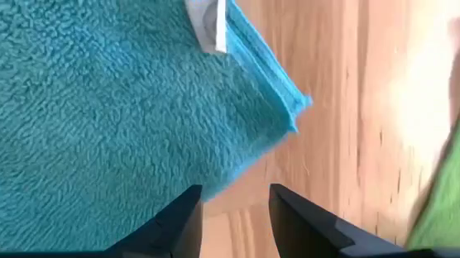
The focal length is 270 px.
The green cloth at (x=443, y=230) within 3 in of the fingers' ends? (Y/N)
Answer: N
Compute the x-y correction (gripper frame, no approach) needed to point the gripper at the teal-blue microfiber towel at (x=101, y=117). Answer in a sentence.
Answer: Go 2.2 in to the left and 1.2 in up.
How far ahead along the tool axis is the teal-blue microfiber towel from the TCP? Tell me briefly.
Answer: The teal-blue microfiber towel: 0.5 in.
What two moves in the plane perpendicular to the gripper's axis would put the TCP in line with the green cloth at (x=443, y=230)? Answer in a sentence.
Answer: The alignment correction needed for the green cloth at (x=443, y=230) in the tool frame is 5.0 in to the right and 1.8 in down.
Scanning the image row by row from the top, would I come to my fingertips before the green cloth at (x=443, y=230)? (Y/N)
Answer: Y.
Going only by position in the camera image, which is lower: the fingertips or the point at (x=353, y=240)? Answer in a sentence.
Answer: In the camera image, the point at (x=353, y=240) appears lower than the fingertips.
